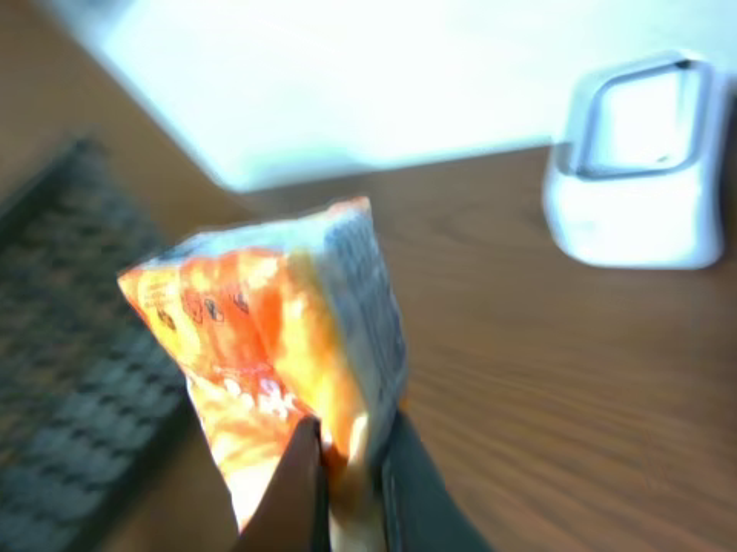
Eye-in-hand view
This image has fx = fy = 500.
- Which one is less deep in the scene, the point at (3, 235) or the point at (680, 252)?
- the point at (680, 252)
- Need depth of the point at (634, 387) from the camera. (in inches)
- about 11.4 in
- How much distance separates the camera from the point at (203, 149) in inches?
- about 35.9 in
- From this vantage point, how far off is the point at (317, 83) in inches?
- about 23.4 in
